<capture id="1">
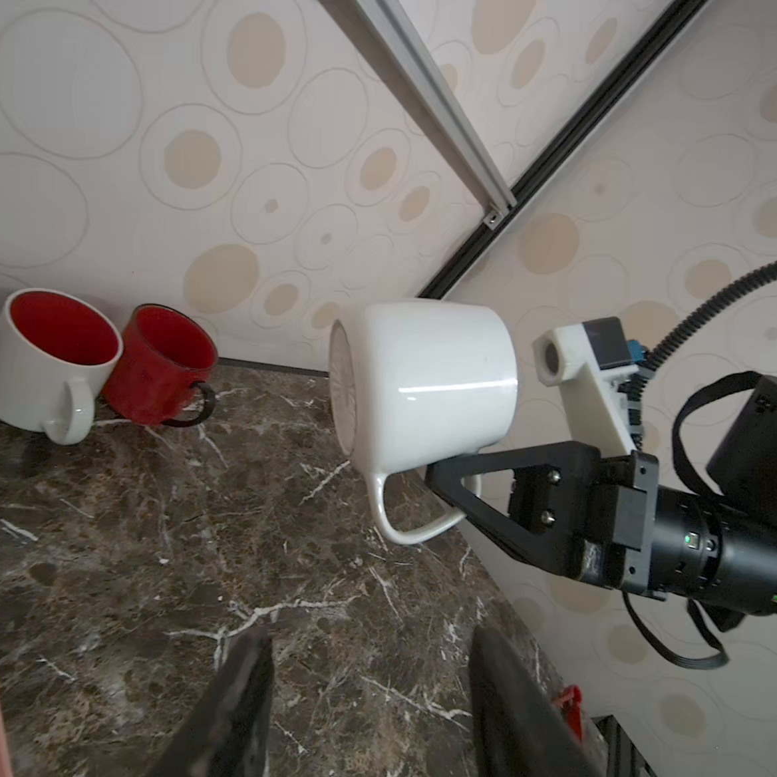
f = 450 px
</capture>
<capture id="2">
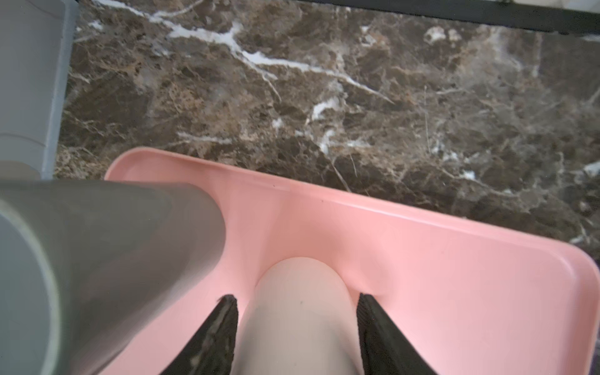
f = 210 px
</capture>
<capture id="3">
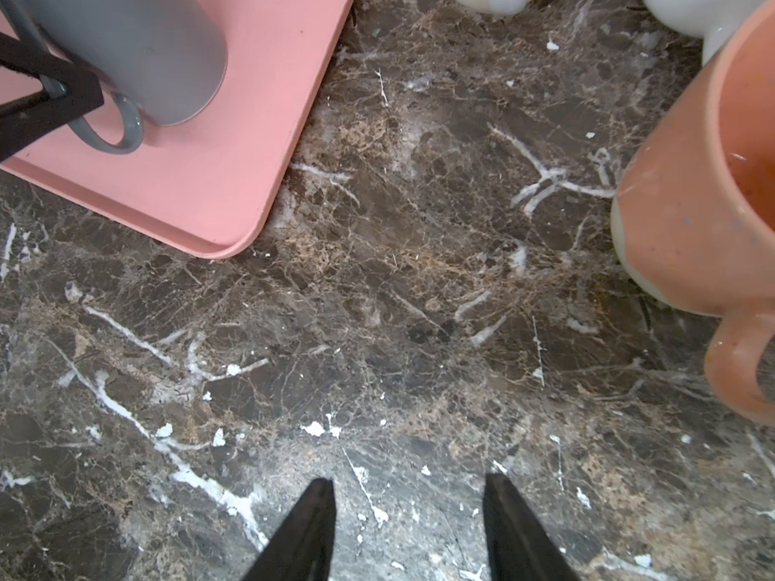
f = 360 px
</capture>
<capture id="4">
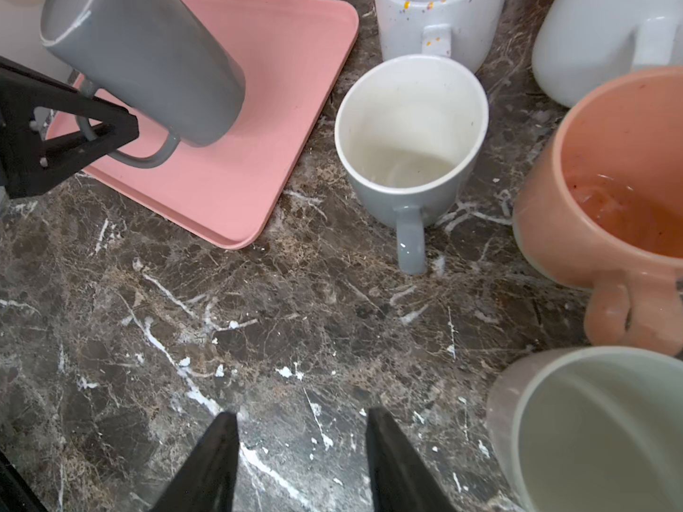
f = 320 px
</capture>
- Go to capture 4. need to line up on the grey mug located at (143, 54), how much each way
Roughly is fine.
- 10cm to the left / 10cm up
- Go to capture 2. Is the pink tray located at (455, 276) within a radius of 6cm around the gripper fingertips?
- no
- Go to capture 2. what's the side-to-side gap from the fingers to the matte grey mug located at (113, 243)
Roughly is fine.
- 7cm to the left
